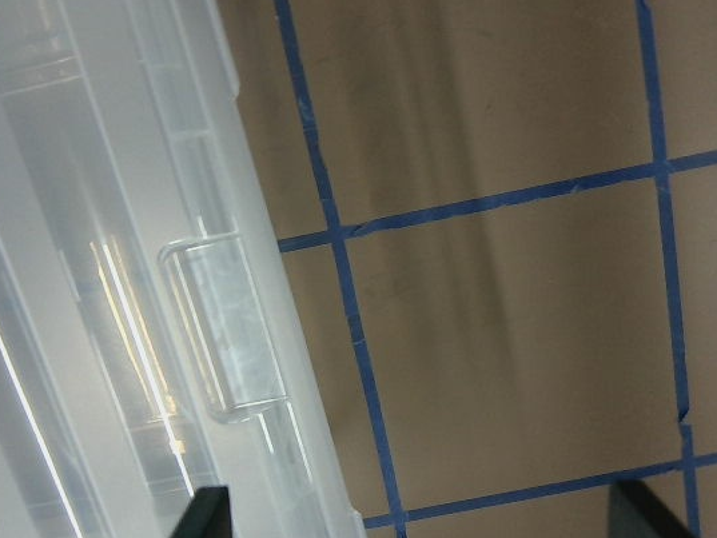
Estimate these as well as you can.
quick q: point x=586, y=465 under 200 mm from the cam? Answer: Nope
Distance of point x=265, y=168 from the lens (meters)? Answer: Roughly 0.438 m from the viewpoint.
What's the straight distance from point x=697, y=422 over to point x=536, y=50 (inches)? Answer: Roughly 12.4 in in a straight line.
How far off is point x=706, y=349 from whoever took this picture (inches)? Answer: 18.4 in from the camera.
